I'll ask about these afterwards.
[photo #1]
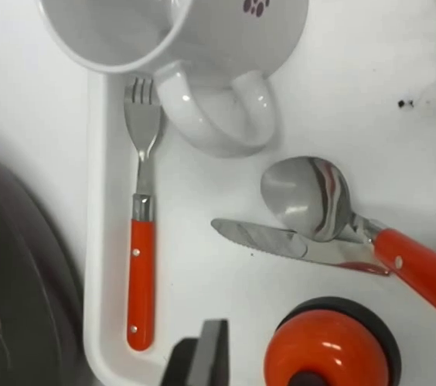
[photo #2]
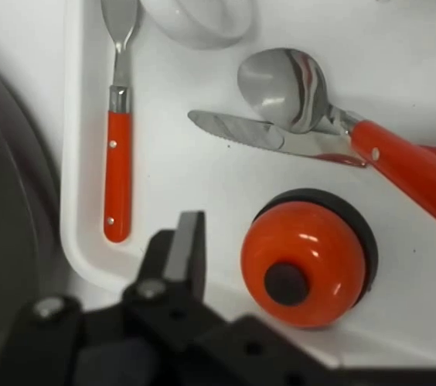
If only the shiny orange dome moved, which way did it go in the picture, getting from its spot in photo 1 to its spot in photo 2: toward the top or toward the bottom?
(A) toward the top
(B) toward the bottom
(A) toward the top
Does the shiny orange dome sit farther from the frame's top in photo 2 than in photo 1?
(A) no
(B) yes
(A) no
